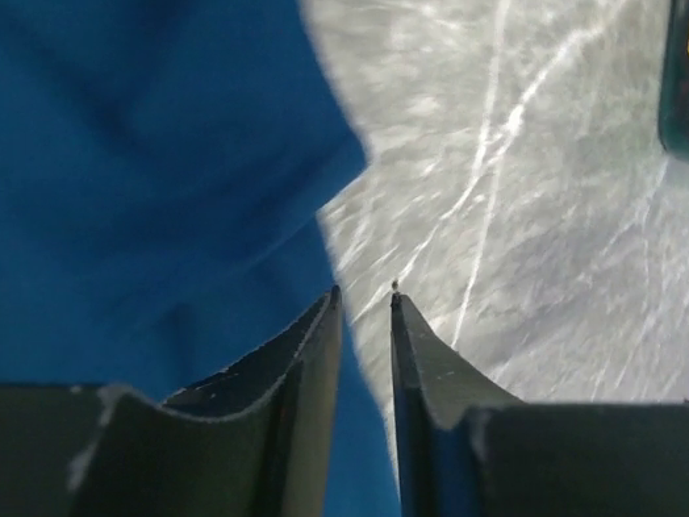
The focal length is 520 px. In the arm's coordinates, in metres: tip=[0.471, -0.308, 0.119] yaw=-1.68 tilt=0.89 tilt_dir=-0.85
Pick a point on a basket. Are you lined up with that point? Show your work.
Basket: pixel (684, 42)
Going straight down, the gripper lands at: (234, 237)
Gap right in the picture ≈ 0.364 m
Gap up in the picture ≈ 0.103 m
Picture right, in the arm's axes = (cos(yaw), sin(yaw)) = (cos(-1.68), sin(-1.68)) = (-0.109, -0.994)
Picture up, in the arm's axes = (-sin(yaw), cos(yaw)) = (0.994, -0.109)
Move = gap right × picture right + gap up × picture up = 0.364 × (-0.109, -0.994) + 0.103 × (0.994, -0.109) = (0.063, -0.373) m
Target = tip + move = (0.471, -0.308) + (0.063, -0.373) = (0.534, -0.681) m
Length of the move = √(0.063² + (-0.373)²) = 0.378 m
Lined up (within 0.02 m)? 0.378 ≥ 0.02, so no
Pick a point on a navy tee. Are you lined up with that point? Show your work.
Navy tee: pixel (138, 121)
Going straight down, the gripper lands at: (234, 237)
Gap right in the picture ≈ -0.034 m
Gap up in the picture ≈ 0.050 m
Picture right, in the arm's axes = (cos(yaw), sin(yaw)) = (cos(-1.68), sin(-1.68)) = (-0.109, -0.994)
Picture up, in the arm's axes = (-sin(yaw), cos(yaw)) = (0.994, -0.109)
Move = gap right × picture right + gap up × picture up = -0.034 × (-0.109, -0.994) + 0.050 × (0.994, -0.109) = (0.053, 0.028) m
Target = tip + move = (0.471, -0.308) + (0.053, 0.028) = (0.524, -0.280) m
Length of the move = √(0.053² + 0.028²) = 0.060 m
Lined up (within 0.02 m)? 0.060 ≥ 0.02, so no
